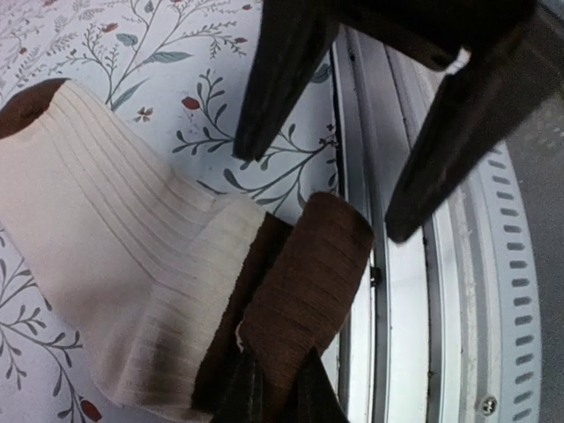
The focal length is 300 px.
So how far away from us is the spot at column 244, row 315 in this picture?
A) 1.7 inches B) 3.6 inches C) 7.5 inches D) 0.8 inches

B

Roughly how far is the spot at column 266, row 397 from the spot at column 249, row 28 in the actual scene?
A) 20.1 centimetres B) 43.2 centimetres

A

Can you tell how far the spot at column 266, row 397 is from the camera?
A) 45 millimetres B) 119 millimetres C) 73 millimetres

C

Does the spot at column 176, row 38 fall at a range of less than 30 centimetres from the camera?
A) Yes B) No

A

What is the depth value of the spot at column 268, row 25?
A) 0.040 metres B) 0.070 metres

B

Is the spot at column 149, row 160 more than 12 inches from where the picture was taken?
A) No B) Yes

A

